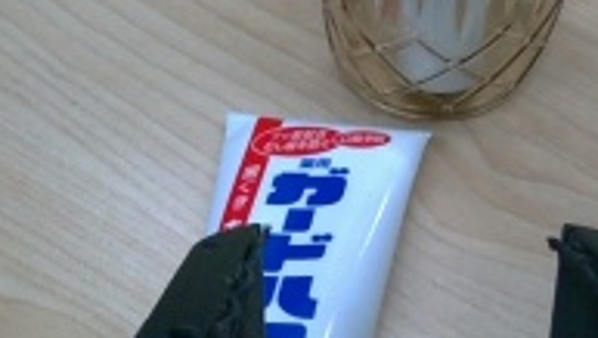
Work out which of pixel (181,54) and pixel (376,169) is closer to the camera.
pixel (376,169)
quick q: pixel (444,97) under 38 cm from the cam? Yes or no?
Yes.
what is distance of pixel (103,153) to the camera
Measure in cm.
21.7
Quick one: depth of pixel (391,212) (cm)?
17.5
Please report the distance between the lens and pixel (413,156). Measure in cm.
18.9
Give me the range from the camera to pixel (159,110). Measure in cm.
22.3
